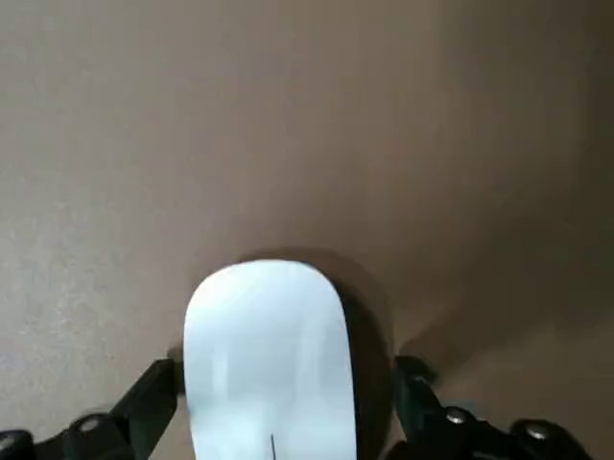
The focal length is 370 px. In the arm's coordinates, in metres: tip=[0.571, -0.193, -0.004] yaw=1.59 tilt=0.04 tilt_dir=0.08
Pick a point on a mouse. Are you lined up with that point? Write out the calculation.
Mouse: at (267, 363)
Going straight down, the gripper lands at: (287, 361)
Offset right in the picture ≈ -0.005 m
Offset up in the picture ≈ 0.014 m
Picture right, in the arm's axes = (cos(yaw), sin(yaw)) = (cos(1.59), sin(1.59)) = (-0.019, 1.000)
Picture up, in the arm's axes = (-sin(yaw), cos(yaw)) = (-1.000, -0.019)
Move = offset right * picture right + offset up * picture up = -0.005 * (-0.019, 1.000) + 0.014 * (-1.000, -0.019) = (-0.014, -0.005) m
Target = tip + move = (0.571, -0.193) + (-0.014, -0.005) = (0.557, -0.198) m
Length of the move = sqrt((-0.014)^2 + (-0.005)^2) = 0.015 m
Lined up (within 0.02 m)? 0.015 < 0.02, so yes
